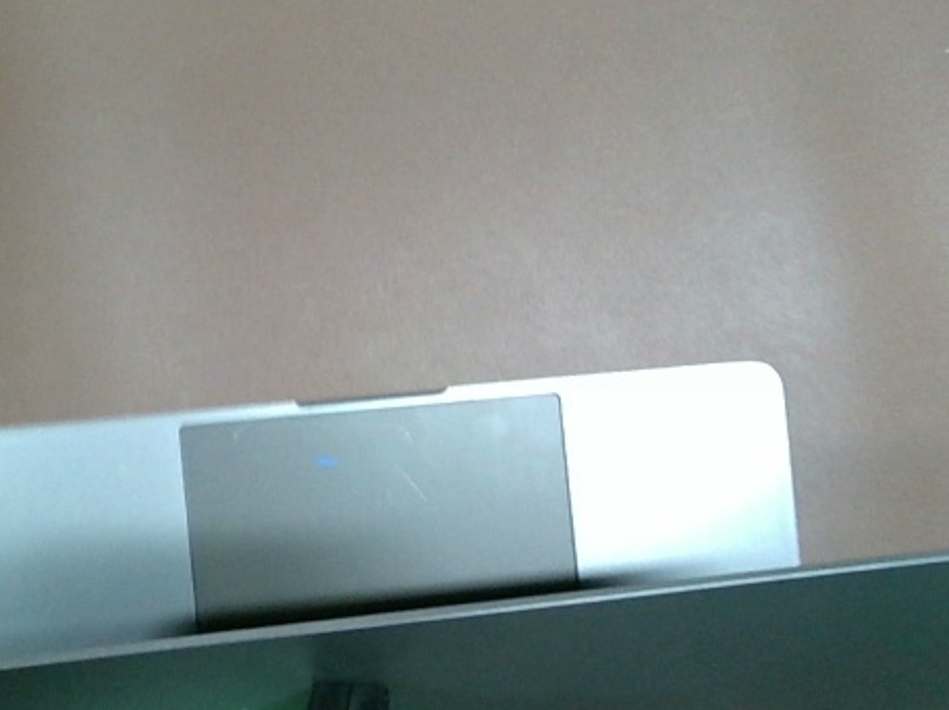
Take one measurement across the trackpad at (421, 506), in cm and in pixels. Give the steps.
Actual size ≈ 13.6 cm
Edges: (187, 528), (567, 493)
Size in the image = √((567 - 187)² + (528 - 493)²) = 382 px
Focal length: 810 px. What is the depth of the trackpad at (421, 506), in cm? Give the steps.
Distance from the camera = focal length × actual size / size in the image = 810 × 13.6 / 382 = 28.8 cm
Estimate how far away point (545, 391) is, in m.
0.295
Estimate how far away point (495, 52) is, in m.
0.301
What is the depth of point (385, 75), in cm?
29.7
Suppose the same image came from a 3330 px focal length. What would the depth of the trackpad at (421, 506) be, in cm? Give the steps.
Distance from the camera = focal length × actual size / size in the image = 3330 × 13.6 / 382 = 118.6 cm
